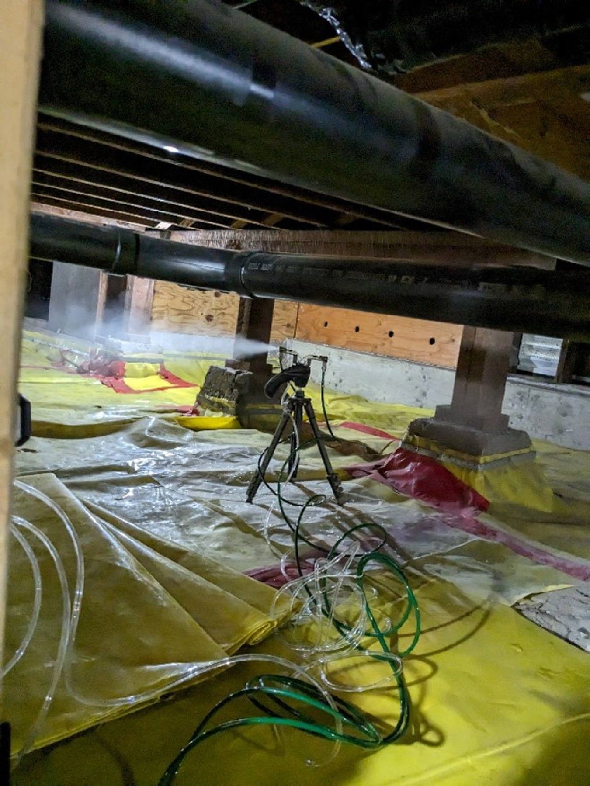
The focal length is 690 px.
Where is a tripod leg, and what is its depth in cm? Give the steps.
Location: (323, 452)
Endpoints: (305, 399), (341, 504)
Size in pixels = √((341 − 305)² + (504 − 399)²) = 111 px
Actual size ≈ 37.6 cm
Distance from the camera = focal length × actual size ÷ size in pixels = 690 × 37.6 ÷ 111 = 233.7 cm
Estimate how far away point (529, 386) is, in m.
3.702
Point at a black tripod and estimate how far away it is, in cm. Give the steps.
Location: (295, 440)
Endpoints: (289, 476), (307, 374)
Size in pixels = √((307 − 289)² + (476 − 374)²) = 104 px
Actual size ≈ 35.0 cm
Distance from the camera = focal length × actual size ÷ size in pixels = 690 × 35.0 ÷ 104 = 232.2 cm
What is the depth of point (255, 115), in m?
1.083
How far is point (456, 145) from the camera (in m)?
1.216
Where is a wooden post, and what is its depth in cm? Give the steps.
Location: (475, 402)
Endpoints: (461, 453), (495, 330)
Size in pixels = √((495 − 461)² + (453 − 330)²) = 128 px
Actual size ≈ 48.6 cm
Distance from the camera = focal length × actual size ÷ size in pixels = 690 × 48.6 ÷ 128 = 262.0 cm
